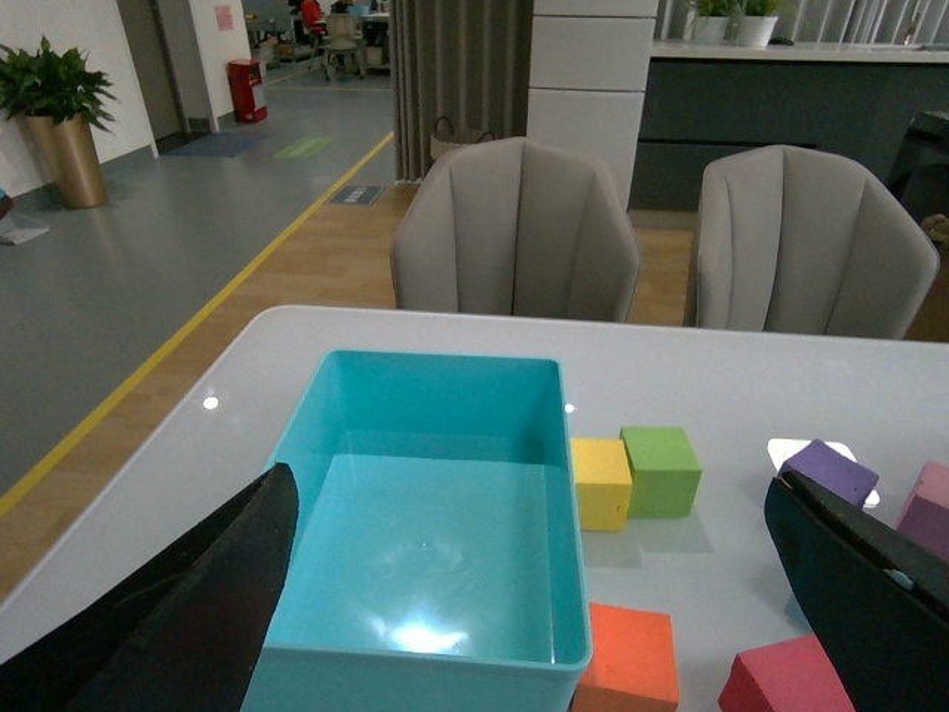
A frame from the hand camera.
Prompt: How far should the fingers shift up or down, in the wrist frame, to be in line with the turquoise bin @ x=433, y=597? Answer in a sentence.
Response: In the tool frame, the turquoise bin @ x=433, y=597's up/down displacement from the approach line is 33.3 cm down.

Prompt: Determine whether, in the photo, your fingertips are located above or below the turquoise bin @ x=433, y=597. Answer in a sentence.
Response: In the photo, the fingertips are above the turquoise bin @ x=433, y=597.

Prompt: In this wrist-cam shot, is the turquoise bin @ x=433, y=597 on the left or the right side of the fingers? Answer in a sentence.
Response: The side of the gripper that the turquoise bin @ x=433, y=597 is on is the left.

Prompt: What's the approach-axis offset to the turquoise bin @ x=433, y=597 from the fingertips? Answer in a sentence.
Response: Along the tool axis, the turquoise bin @ x=433, y=597 sits beyond the tool tip by 24.3 cm.

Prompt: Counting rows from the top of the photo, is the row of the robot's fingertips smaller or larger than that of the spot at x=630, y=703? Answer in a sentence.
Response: The row number is smaller for the robot's fingertips.

